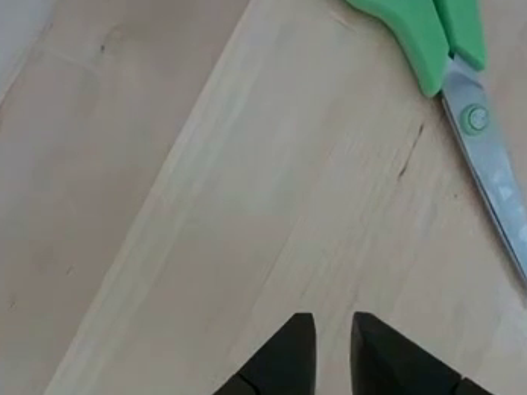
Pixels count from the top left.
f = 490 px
How far do the fingertips need to slide left or right to match up with the green scissors?
Right: 0.039 m

Which direction along the image's vertical axis must the gripper shift to point at the green scissors?
Up

How much more must the gripper move forward for its fingers to be level with the green scissors?
Approx. 0.089 m

